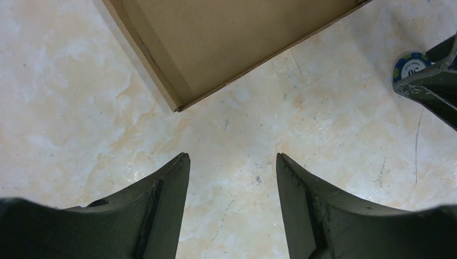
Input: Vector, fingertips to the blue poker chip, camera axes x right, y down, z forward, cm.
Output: (17.9, -8.5, 7.8)
